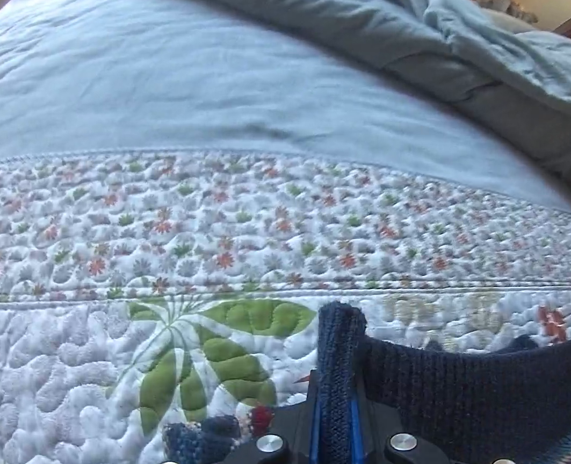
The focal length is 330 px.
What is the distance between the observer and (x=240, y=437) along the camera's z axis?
15.0 centimetres

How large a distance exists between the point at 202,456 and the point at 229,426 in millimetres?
26

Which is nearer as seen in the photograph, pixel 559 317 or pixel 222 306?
pixel 222 306

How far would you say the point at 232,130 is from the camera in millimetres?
349

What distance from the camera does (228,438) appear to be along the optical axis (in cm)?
14.4

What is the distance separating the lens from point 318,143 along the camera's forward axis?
1.196 ft

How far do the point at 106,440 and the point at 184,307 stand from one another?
0.338 feet

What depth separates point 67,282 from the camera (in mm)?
200

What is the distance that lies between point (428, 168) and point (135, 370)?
15.12 inches

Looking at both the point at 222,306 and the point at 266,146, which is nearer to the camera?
the point at 222,306

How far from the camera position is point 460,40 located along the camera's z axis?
47.1 centimetres

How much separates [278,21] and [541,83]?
0.513 m

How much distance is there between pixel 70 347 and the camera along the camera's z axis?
173mm

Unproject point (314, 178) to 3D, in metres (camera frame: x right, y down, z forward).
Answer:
(0.028, -0.054, 0.326)

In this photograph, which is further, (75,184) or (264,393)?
(75,184)

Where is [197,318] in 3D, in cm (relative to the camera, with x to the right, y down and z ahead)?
(-6.0, 5.5, 20.9)

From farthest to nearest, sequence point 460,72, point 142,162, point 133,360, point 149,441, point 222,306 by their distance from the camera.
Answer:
point 460,72, point 142,162, point 222,306, point 133,360, point 149,441

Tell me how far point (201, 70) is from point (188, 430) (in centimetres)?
43.3

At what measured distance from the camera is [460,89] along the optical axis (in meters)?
0.506

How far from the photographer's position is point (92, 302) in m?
0.197

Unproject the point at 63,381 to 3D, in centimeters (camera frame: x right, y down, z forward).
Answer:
(-14.5, 8.3, 15.7)

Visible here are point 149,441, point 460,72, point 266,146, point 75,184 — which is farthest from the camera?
point 460,72

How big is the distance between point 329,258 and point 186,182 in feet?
0.471
